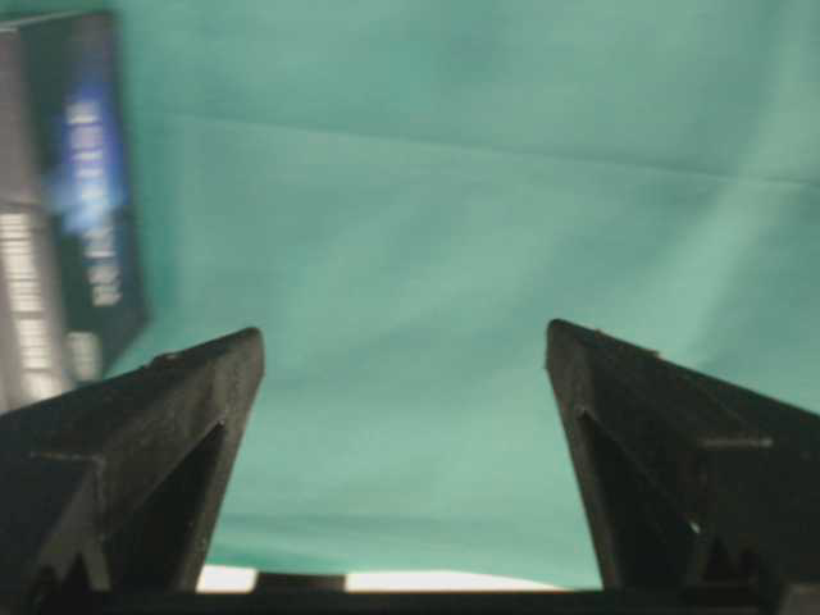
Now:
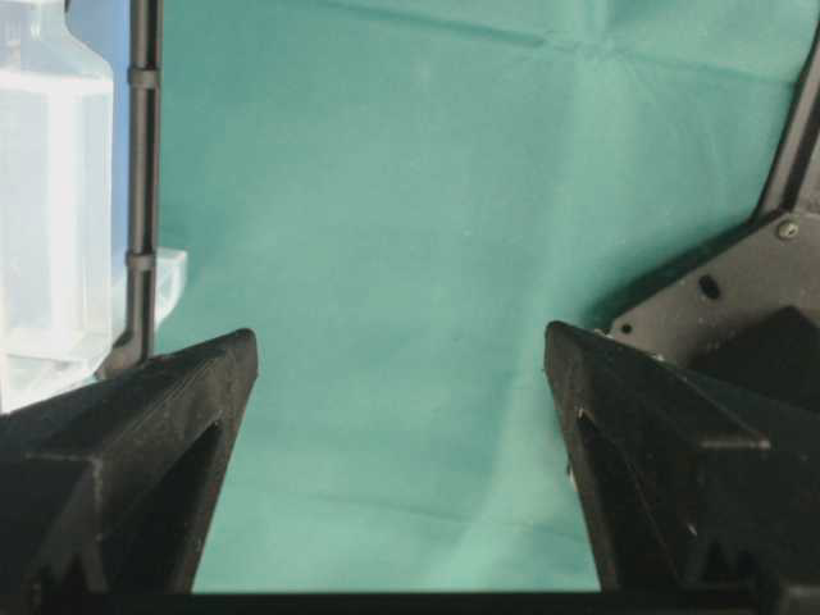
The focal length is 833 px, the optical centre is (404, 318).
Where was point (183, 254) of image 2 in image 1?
out of view
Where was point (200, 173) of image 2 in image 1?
out of view
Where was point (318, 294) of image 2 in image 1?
out of view
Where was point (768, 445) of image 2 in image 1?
on the gripper
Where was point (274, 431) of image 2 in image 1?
[486, 58]
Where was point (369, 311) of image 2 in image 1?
out of view
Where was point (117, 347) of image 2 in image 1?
out of view
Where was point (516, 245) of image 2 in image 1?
out of view
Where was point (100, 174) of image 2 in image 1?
out of view
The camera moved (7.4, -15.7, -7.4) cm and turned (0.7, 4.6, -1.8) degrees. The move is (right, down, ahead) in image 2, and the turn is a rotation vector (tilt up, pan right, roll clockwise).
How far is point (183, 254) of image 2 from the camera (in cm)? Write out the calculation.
In image 1: out of view, so can't triangulate
Depth ~ 37.3 cm
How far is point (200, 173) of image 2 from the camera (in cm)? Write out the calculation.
In image 1: out of view, so can't triangulate
Depth ~ 36.5 cm
